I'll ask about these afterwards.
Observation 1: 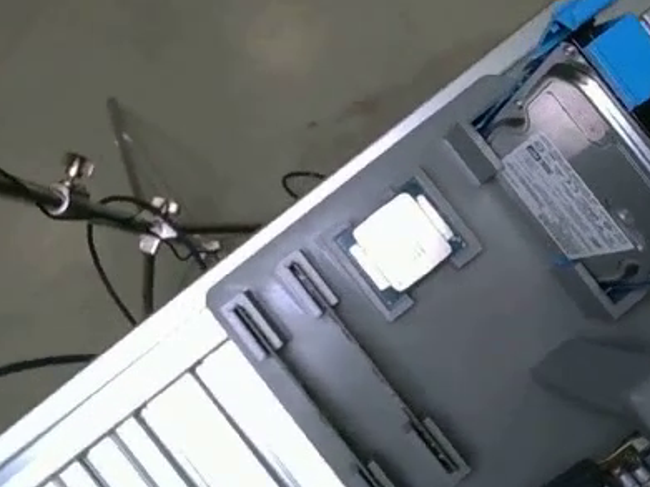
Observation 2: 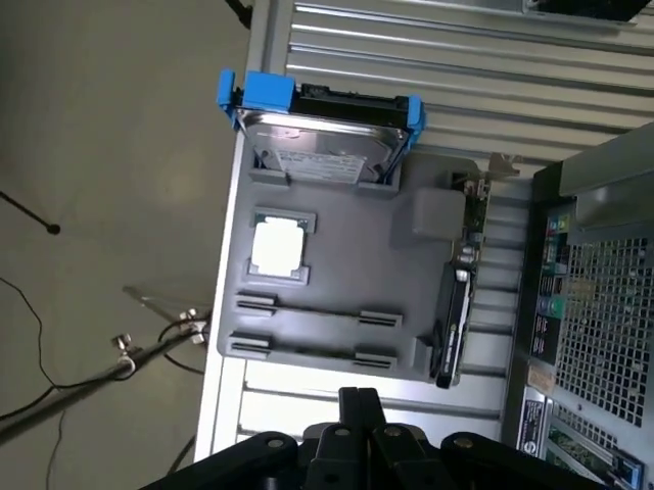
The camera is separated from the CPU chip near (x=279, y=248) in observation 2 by thirty-five centimetres.
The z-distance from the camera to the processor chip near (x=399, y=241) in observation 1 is thirty-four centimetres.
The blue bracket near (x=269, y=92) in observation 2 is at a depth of twenty-one centimetres.
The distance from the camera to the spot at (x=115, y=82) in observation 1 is one hundred twenty-eight centimetres.
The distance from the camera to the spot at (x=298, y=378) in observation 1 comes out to thirty-five centimetres.
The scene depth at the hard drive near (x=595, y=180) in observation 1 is twenty-five centimetres.
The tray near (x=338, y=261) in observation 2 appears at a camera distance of thirty-six centimetres.
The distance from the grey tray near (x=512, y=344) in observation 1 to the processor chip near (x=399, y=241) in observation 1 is eight centimetres.
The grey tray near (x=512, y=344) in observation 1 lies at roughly thirty-five centimetres from the camera.
